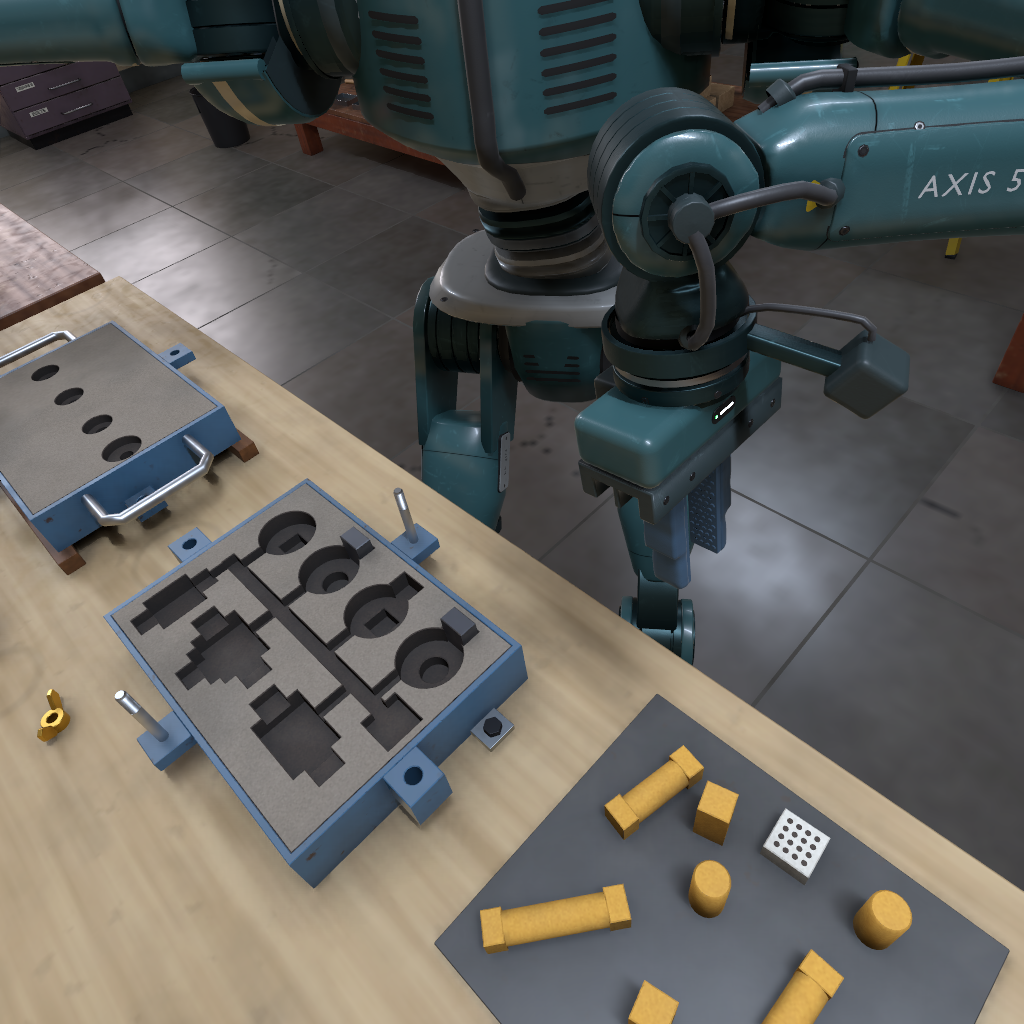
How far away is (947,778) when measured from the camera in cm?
124.8

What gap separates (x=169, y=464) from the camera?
2.455ft

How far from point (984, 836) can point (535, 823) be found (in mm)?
1072

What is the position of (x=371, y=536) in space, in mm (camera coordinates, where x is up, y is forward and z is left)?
(-22, 630, 123)

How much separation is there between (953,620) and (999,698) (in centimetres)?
17.5

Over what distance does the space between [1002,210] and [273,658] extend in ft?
1.704

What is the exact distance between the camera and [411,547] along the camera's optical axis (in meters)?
0.616

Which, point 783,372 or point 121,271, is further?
point 121,271

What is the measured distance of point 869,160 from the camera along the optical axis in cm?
26.5

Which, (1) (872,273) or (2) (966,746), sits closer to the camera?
(2) (966,746)

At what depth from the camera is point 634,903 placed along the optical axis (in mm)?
452

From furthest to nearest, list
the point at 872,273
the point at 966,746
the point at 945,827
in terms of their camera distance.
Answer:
the point at 872,273 → the point at 966,746 → the point at 945,827

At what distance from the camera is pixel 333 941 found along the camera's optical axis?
0.461 meters

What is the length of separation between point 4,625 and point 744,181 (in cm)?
73.4

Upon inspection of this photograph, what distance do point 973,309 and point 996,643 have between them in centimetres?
121.5

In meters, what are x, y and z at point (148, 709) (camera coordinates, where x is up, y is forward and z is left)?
(-0.164, 0.594, 0.301)

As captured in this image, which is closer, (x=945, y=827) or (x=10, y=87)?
(x=945, y=827)

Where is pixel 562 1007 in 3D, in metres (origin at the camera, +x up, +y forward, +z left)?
(-0.290, 0.419, -0.030)

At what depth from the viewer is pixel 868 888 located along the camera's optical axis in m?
0.443

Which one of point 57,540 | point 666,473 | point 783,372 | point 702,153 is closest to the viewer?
point 702,153

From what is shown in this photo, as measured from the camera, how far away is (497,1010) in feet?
1.385

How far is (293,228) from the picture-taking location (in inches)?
121.27

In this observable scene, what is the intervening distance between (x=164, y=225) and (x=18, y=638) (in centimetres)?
316.6
